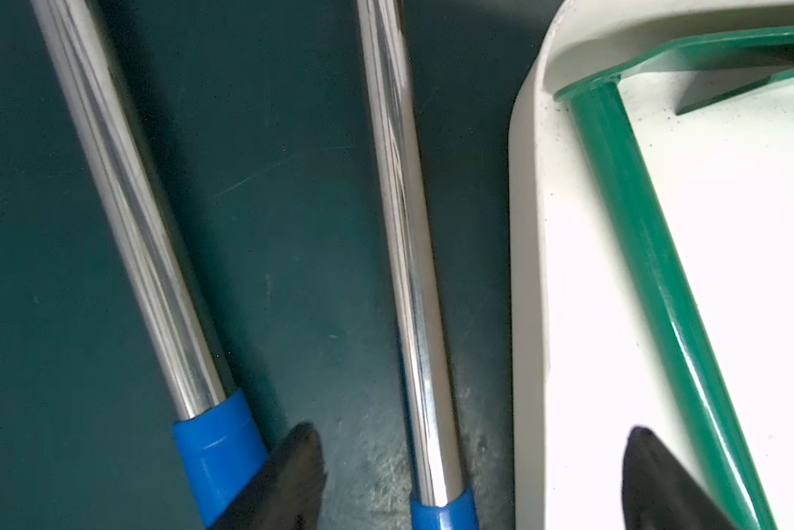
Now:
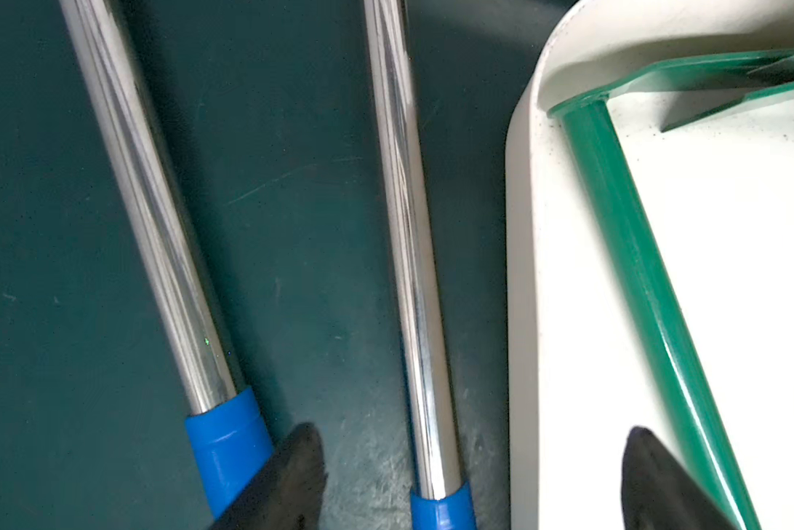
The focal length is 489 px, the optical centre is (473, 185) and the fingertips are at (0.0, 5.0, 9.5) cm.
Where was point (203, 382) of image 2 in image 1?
[190, 386]
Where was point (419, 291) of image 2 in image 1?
[416, 286]
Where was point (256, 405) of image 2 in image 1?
[247, 408]
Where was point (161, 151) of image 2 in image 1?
[139, 142]
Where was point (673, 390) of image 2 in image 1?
[688, 390]
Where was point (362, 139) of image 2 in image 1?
[354, 126]
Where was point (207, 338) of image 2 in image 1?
[193, 339]
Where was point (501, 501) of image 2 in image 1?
[505, 504]
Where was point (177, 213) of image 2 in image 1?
[157, 208]
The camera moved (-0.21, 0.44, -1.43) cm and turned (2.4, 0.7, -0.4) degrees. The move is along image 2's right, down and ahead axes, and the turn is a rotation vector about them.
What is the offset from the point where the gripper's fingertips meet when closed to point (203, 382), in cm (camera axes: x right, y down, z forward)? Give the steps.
Match in image 1: (190, 386)
Lens distortion: small
With the camera's turn undone = (190, 386) rotated by (-2.4, -0.7, 0.4) degrees = (175, 410)
Shift in x = 175 - 203 = -28 px
Pixels from centre = 175 - 473 = -298 px
Depth = (focal length * move right - pixels from centre * move ahead) / shift = (489 * (-0.21) - (-298) * (-1.43)) / (-28) = (-102.69 - 426.14) / (-28) = -528.83 / (-28) = 18.9 cm
Right of the camera ≈ -10.5 cm
Down from the camera ≈ 7.1 cm
Offset = (right, down, depth) - fingertips = (-10.5, 7.1, 18.9) - (0.0, 5.0, 9.5) = (-10.5, 2.1, 9.4) cm
If I closed now, would that point be between the fingertips? no
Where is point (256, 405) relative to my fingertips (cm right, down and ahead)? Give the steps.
Match in image 1: (247, 408)
Lens distortion: small
With the camera's turn undone = (247, 408) rotated by (-2.4, -0.7, 0.4) degrees = (233, 433)
Shift in y = 433 - 405 = 28 px
Pixels from centre = 433 - 185 = 248 px
Depth = (focal length * move down - pixels from centre * move ahead) / shift = (489 * 0.44 - 248 * (-1.43)) / 28 = (215.16 - (-354.64)) / 28 = 569.8 / 28 = 20.3 cm
Right of the camera ≈ -9.1 cm
Down from the camera ≈ 8.6 cm
Offset = (right, down, depth) - fingertips = (-9.1, 8.6, 20.3) - (0.0, 5.0, 9.5) = (-9.1, 3.6, 10.8) cm
If I closed now, would that point be between the fingertips? no
